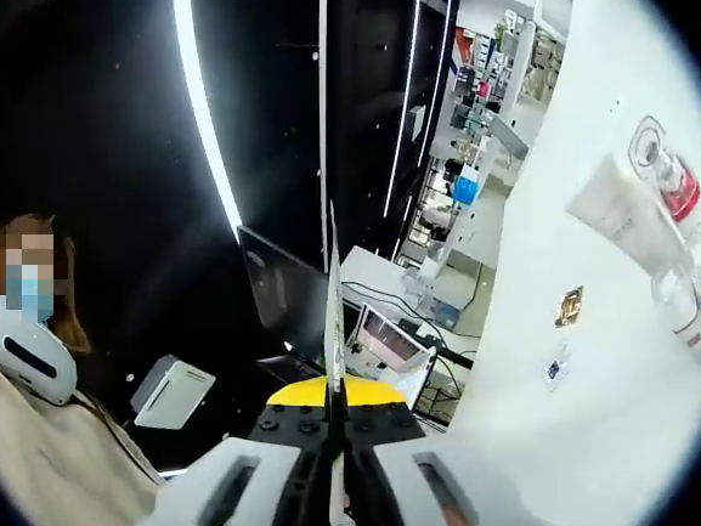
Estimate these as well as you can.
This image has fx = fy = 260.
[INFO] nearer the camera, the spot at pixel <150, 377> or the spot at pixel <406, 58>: the spot at pixel <150, 377>
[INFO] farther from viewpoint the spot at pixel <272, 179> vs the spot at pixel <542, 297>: the spot at pixel <272, 179>
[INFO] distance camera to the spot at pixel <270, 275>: 76 cm
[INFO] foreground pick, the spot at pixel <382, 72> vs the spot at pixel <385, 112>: the spot at pixel <382, 72>
